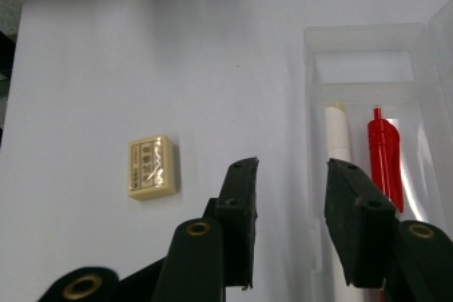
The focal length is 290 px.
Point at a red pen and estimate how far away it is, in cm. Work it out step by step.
Location: (382, 157)
Endpoints: (371, 161), (400, 158)
Span in pixels = √((400 - 371)² + (161 - 158)²) = 29 px
True span ≈ 1.5 cm
Distance = focal length × true span / span in pixels = 290 × 1.5 / 29 = 15.0 cm
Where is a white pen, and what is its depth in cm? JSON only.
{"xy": [338, 143], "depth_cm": 15.5}
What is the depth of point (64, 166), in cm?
17.7
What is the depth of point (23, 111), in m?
0.20
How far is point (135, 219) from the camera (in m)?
0.16
